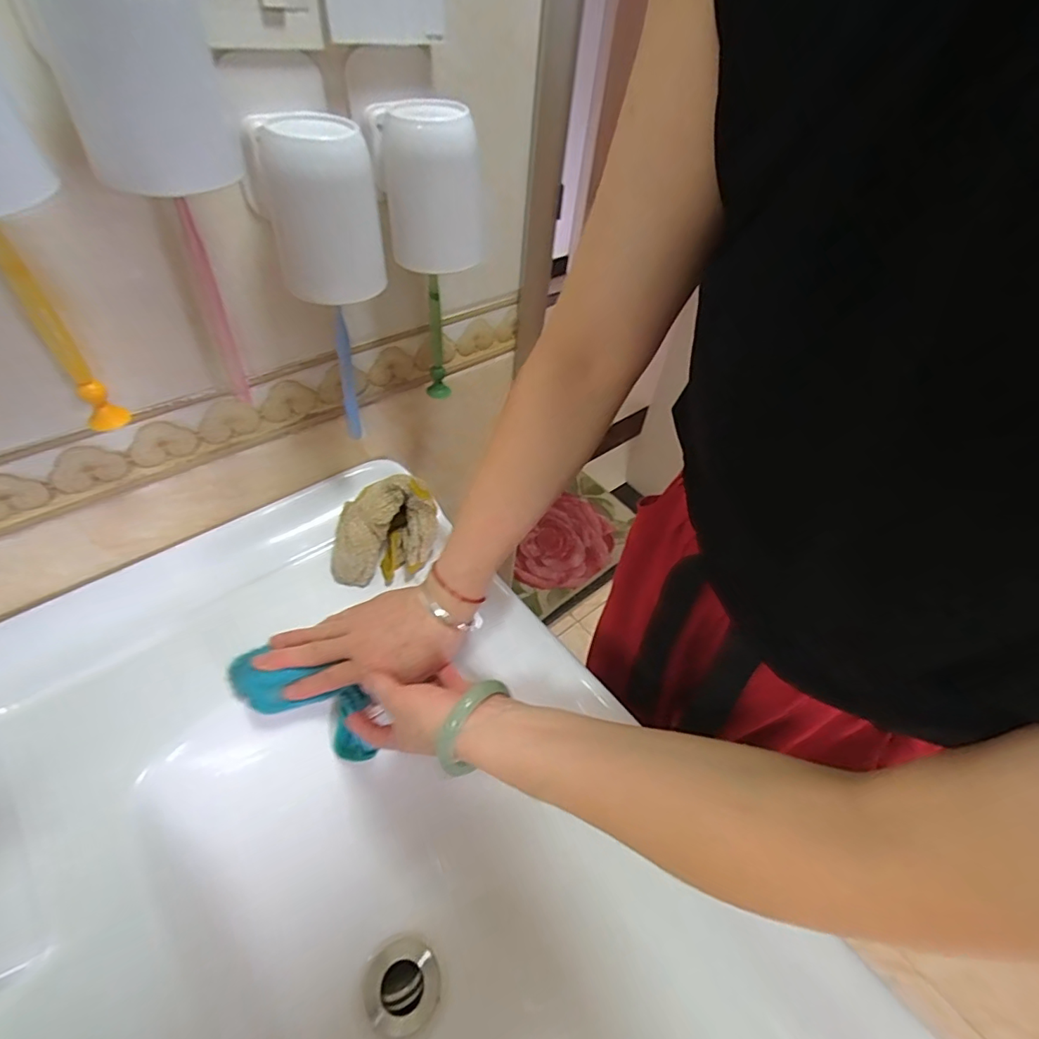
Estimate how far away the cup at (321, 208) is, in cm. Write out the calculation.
Edge pixels: (307, 111), (333, 306)
Real size ≈ 13.7 cm
Size in the image = √((333 - 307)² + (306 - 111)²) = 197 px
Focal length ≈ 520 px
Distance from the camera = focal length · real size / size in the image = 520 · 13.7 / 197 = 36.2 cm
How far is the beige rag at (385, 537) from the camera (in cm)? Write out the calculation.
Edge pixels: (388, 476), (388, 584)
Real size ≈ 10.7 cm
Size in the image = 584 - 476 = 108 px
Distance from the camera = focal length · real size / size in the image = 520 · 10.7 / 108 = 51.5 cm
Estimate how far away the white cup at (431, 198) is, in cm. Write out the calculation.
Edge pixels: (417, 98), (446, 275)
Real size ≈ 13.6 cm
Size in the image = √((446 - 417)² + (275 - 98)²) = 179 px
Distance from the camera = focal length · real size / size in the image = 520 · 13.6 / 179 = 39.5 cm
